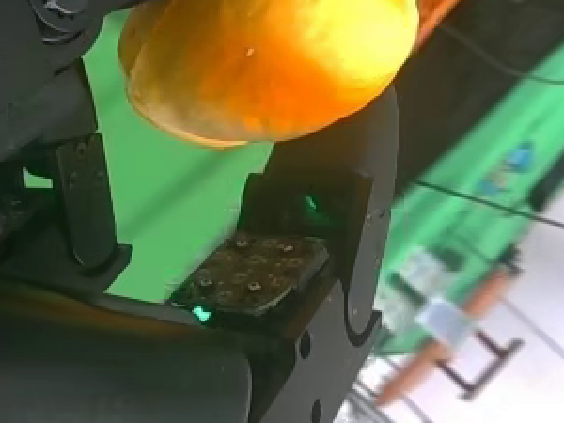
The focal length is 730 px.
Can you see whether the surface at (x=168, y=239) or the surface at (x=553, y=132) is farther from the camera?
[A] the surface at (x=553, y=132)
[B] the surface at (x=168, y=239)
A
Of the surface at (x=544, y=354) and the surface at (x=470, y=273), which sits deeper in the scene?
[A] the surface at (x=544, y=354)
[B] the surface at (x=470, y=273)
A
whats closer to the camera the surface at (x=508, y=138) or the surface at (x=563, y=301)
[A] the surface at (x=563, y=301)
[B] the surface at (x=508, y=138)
B
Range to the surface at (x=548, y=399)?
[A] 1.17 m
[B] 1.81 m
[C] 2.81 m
B
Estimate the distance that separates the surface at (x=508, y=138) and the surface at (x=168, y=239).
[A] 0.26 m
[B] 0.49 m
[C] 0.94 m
B
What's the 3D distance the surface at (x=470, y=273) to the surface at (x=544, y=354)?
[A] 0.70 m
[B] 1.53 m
A
